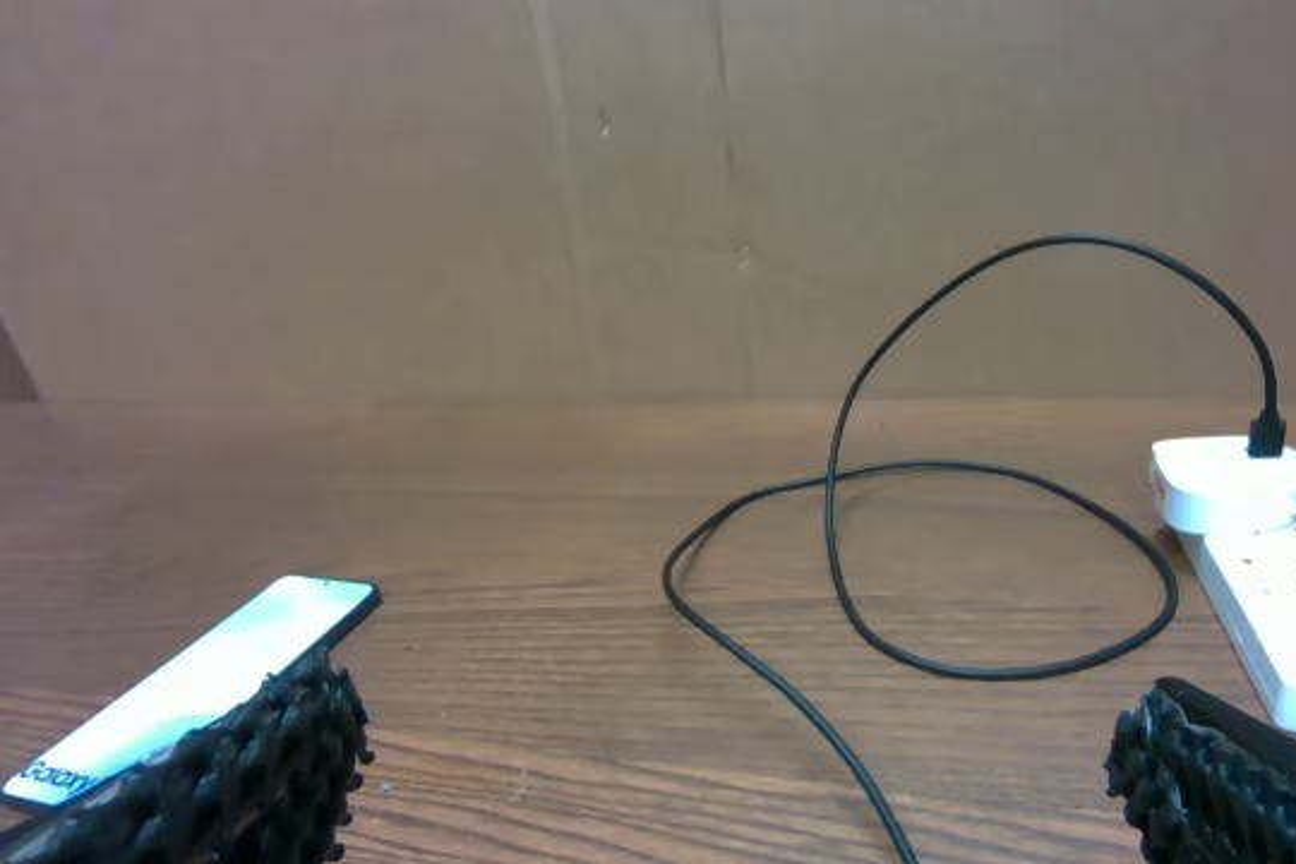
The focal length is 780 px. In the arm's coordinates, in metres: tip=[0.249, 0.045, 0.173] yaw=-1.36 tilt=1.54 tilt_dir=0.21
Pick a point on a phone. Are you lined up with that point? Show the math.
Phone: pixel (301, 615)
Going straight down, the gripper lands: below the picture
Gap right in the picture ≈ -0.274 m
Gap up in the picture ≈ 0.268 m
Picture right, in the arm's axes = (cos(yaw), sin(yaw)) = (cos(-1.36), sin(-1.36)) = (0.209, -0.978)
Picture up, in the arm's axes = (-sin(yaw), cos(yaw)) = (0.978, 0.209)
Move = gap right × picture right + gap up × picture up = -0.274 × (0.209, -0.978) + 0.268 × (0.978, 0.209) = (0.205, 0.324) m
Goal = tip + move = (0.249, 0.045) + (0.205, 0.324) = (0.454, 0.369) m
Distance to move = √(0.205² + 0.324²) = 0.383 m
Lined up (within 0.02 m)? 0.383 ≥ 0.02, so no
